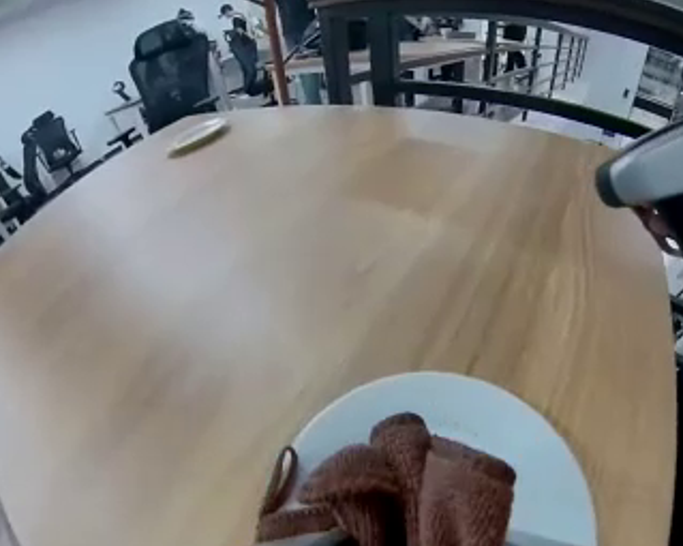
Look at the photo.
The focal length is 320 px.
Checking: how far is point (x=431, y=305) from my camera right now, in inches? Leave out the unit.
9

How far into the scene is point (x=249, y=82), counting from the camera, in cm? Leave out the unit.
375

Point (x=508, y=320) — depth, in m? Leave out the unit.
0.20

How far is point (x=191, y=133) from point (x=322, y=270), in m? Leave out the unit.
0.65

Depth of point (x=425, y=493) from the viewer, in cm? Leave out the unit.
7

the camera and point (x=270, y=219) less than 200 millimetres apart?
no

